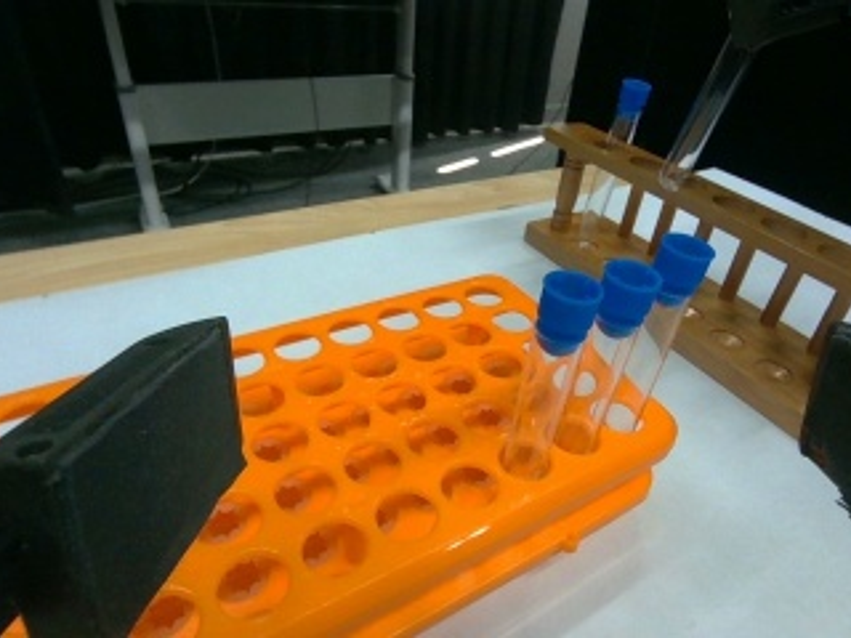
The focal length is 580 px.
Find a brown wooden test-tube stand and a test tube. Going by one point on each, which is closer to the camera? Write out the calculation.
Brown wooden test-tube stand: at (737, 341), depth: about 32.6 cm
Test tube: at (573, 291), depth: about 15.3 cm
Depths: 15.3 < 32.6
Closer to the camera: test tube
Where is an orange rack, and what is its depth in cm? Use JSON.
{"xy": [373, 525], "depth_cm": 16.6}
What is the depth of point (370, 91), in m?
1.740
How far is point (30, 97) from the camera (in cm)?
125.6
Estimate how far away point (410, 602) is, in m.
0.169
